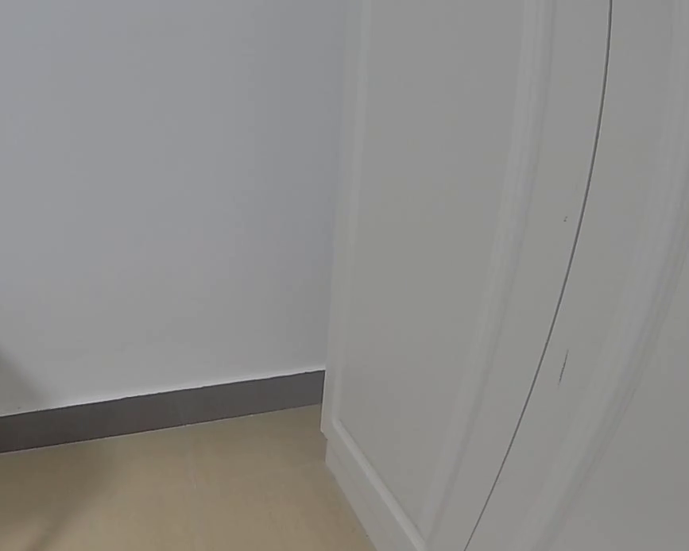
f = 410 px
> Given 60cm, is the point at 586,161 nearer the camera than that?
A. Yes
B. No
A
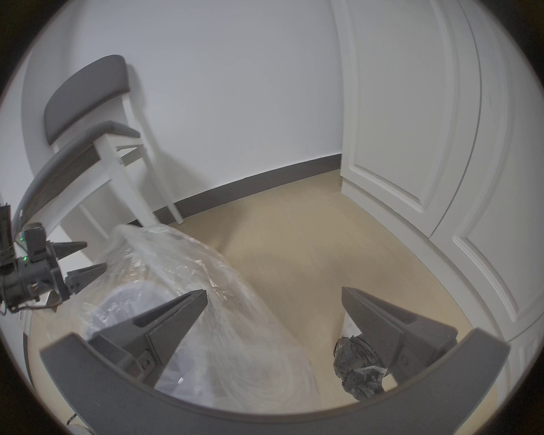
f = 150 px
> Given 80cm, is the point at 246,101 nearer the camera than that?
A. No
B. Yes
B
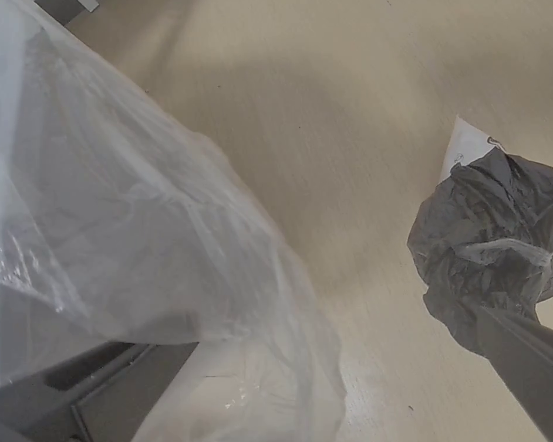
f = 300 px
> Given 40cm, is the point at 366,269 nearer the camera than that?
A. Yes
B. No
A
